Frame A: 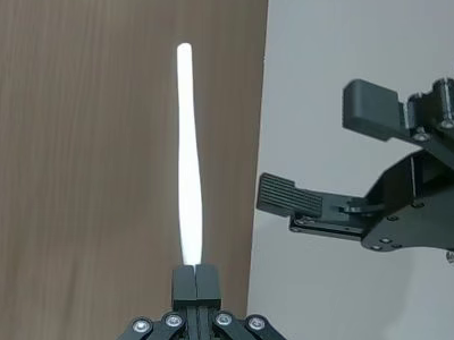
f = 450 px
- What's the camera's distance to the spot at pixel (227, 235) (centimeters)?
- ~73.5 cm
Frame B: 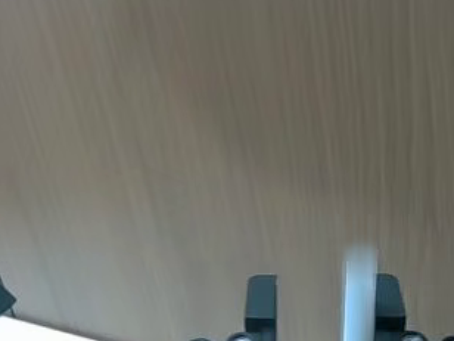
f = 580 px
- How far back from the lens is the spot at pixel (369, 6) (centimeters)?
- ~30.3 cm
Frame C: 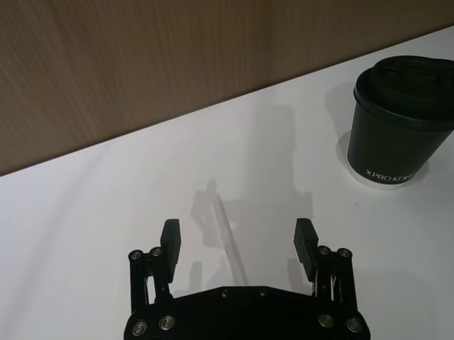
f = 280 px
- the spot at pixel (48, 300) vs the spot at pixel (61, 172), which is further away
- the spot at pixel (61, 172)
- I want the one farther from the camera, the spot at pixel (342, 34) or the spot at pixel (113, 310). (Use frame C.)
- the spot at pixel (342, 34)
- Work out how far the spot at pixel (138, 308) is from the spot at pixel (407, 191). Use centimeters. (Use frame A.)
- ~40.7 cm
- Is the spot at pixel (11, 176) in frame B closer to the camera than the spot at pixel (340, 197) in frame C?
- no
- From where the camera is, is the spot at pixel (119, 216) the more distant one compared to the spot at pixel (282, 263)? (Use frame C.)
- yes
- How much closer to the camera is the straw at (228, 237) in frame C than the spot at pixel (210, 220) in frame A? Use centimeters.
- 41.6 cm
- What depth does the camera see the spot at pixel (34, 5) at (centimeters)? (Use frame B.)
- ~43.7 cm
